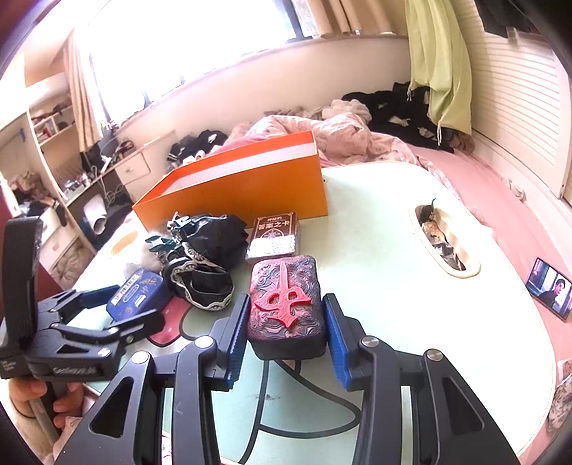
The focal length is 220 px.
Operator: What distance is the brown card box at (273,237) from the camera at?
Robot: 0.203 m
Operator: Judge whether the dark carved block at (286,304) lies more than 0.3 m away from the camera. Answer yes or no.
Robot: no
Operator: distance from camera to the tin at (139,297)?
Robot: 0.175 m
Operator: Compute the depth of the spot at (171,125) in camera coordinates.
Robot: 1.466 m
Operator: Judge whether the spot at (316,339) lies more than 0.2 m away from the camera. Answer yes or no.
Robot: no
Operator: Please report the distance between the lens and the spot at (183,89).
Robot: 1.251 m
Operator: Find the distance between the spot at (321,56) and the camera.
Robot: 0.925 m
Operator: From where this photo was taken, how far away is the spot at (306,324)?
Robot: 0.096 m
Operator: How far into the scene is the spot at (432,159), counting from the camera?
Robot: 0.635 m
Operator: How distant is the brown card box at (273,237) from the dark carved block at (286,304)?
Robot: 0.104 m
